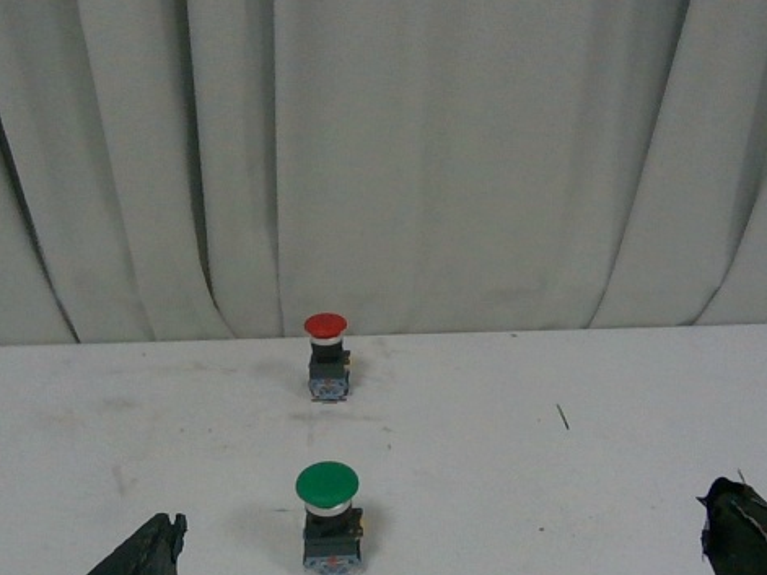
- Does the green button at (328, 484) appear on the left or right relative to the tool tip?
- left
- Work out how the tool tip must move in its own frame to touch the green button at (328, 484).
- left: 30 mm, down: 184 mm and forward: 227 mm
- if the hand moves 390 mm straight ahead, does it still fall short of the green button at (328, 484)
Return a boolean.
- false
